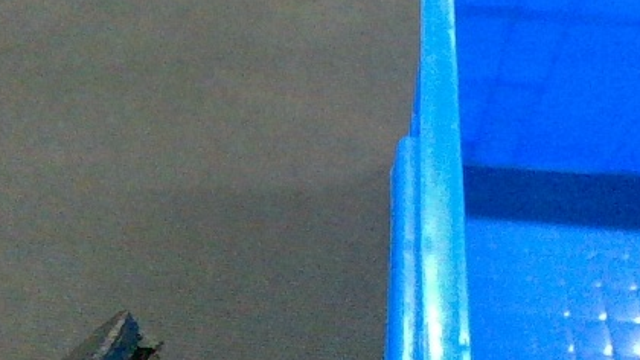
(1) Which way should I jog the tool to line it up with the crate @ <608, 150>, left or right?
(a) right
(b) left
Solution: a
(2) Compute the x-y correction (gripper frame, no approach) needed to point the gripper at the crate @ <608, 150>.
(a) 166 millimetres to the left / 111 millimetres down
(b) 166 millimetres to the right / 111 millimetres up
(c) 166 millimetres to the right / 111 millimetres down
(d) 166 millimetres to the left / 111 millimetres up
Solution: c
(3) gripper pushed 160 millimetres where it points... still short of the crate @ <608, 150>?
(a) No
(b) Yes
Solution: b
